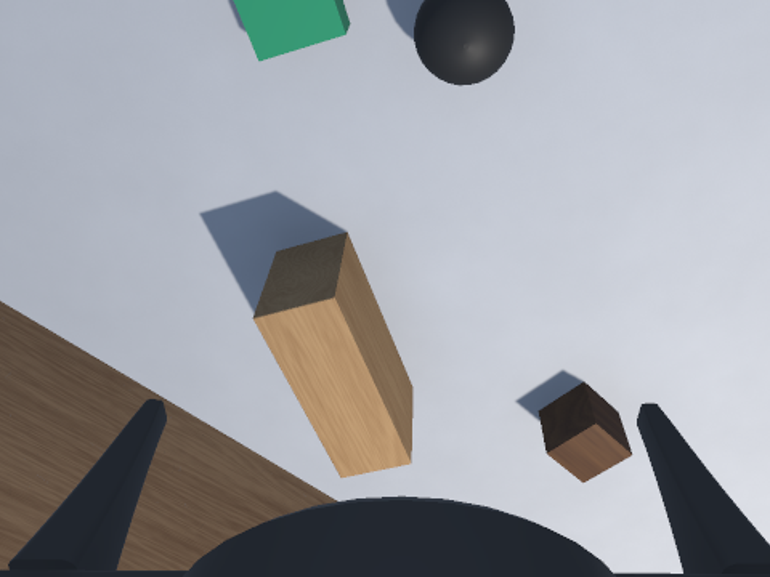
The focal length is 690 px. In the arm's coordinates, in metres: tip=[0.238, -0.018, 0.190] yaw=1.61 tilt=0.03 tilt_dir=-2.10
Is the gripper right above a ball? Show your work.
Ball: at (464, 39)
Going straight down, the gripper lands at: (415, 109)
Offset right in the picture ≈ 0.018 m
Offset up in the picture ≈ 0.041 m
Picture right, in the arm's axes = (cos(yaw), sin(yaw)) = (cos(1.61), sin(1.61)) = (-0.039, 0.999)
Picture up, in the arm's axes = (-sin(yaw), cos(yaw)) = (-0.999, -0.039)
Move = offset right × picture right + offset up × picture up = 0.018 × (-0.039, 0.999) + 0.041 × (-0.999, -0.039) = (-0.042, 0.016) m
Target = tip + move = (0.238, -0.018) + (-0.042, 0.016) = (0.196, -0.002) m
Length of the move = √((-0.042)² + 0.016²) = 0.045 m
Lined up (within 0.02 m)? 0.045 ≥ 0.02, so no
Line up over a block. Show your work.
Block: at (291, 24)
Going straight down, the gripper lands at: (415, 109)
Offset right in the picture ≈ -0.050 m
Offset up in the picture ≈ 0.040 m
Picture right, in the arm's axes = (cos(yaw), sin(yaw)) = (cos(1.61), sin(1.61)) = (-0.039, 0.999)
Picture up, in the arm's axes = (-sin(yaw), cos(yaw)) = (-0.999, -0.039)
Move = offset right × picture right + offset up × picture up = -0.050 × (-0.039, 0.999) + 0.040 × (-0.999, -0.039) = (-0.038, -0.052) m
Target = tip + move = (0.238, -0.018) + (-0.038, -0.052) = (0.200, -0.070) m
Length of the move = √((-0.038)² + (-0.052)²) = 0.064 m
Already lined up (within 0.02 m)? 0.064 ≥ 0.02, so no
